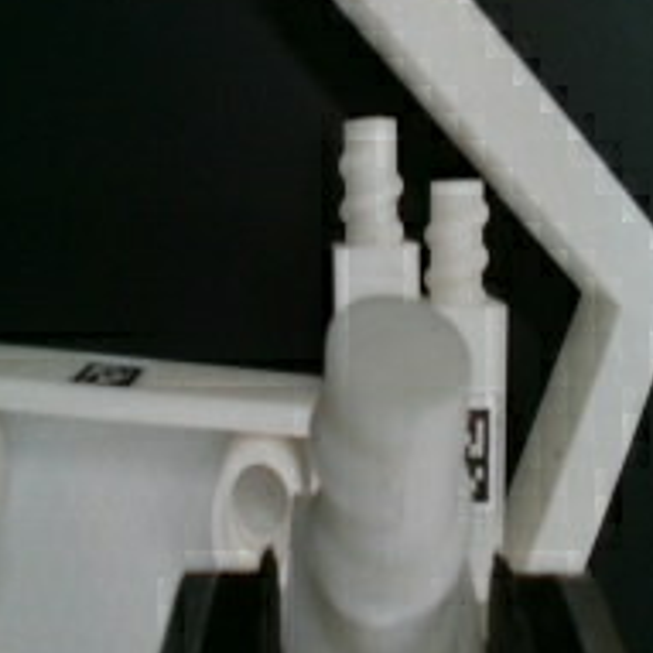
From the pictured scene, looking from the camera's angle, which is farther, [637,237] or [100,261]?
[100,261]

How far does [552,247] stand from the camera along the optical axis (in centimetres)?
21.2

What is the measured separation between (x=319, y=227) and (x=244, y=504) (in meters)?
0.069

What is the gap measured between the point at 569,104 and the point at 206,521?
176 millimetres

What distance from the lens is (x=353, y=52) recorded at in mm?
214

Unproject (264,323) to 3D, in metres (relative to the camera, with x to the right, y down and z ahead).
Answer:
(-0.025, -0.001, 0.220)

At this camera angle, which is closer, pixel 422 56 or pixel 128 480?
pixel 422 56

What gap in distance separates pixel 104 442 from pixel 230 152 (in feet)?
0.265

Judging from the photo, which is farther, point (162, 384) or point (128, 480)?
point (128, 480)

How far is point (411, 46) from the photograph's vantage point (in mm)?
185

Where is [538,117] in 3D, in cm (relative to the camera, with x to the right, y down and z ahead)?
(7.5, -4.2, 18.8)

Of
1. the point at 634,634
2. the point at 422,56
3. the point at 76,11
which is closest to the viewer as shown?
the point at 422,56

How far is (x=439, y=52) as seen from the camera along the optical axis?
0.609ft

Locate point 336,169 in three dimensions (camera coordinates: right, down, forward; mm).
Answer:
(4, -36, 217)

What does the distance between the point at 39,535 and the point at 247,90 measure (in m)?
0.128

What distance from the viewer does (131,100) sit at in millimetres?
212

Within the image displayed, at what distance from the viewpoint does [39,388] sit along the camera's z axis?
0.187m

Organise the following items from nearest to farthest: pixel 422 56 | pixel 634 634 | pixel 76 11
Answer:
pixel 422 56
pixel 76 11
pixel 634 634

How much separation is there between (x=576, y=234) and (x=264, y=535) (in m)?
0.136

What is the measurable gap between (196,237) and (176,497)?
0.193ft

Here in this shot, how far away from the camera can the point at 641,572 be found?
0.233m

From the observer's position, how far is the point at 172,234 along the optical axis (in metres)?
0.216

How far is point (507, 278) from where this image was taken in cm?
22.3
